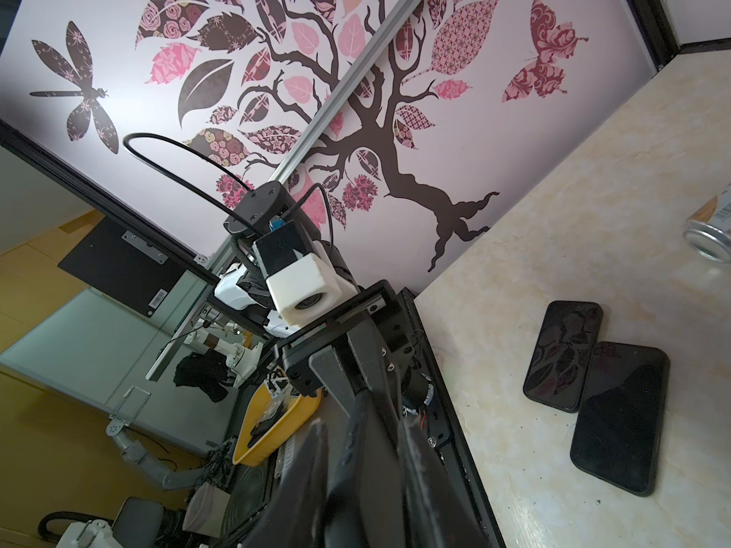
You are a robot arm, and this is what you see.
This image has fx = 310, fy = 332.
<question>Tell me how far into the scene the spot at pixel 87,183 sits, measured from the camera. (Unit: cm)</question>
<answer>65.6 cm</answer>
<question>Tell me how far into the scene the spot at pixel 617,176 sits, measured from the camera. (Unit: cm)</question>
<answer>53.9 cm</answer>
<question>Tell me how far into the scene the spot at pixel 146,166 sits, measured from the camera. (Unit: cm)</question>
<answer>66.1 cm</answer>
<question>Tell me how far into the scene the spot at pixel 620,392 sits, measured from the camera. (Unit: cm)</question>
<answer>36.8 cm</answer>
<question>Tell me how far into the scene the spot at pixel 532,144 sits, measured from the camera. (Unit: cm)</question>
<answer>71.2 cm</answer>
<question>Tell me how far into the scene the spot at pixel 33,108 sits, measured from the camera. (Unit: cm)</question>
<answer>59.4 cm</answer>
